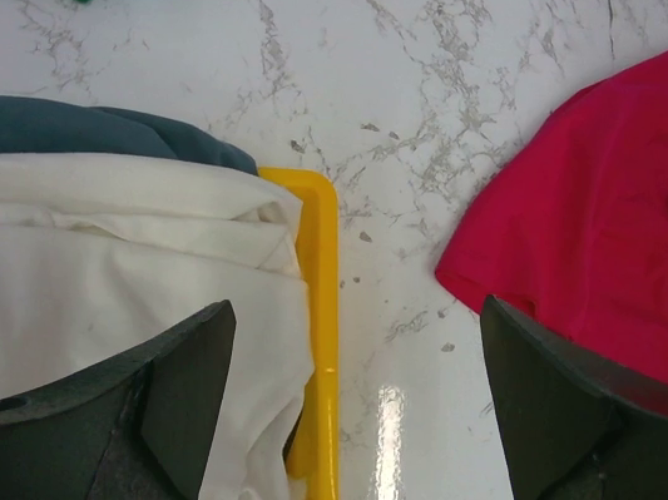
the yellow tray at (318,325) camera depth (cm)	29.3
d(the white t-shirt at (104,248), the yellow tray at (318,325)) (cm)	12.3
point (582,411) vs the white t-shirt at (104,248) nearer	point (582,411)
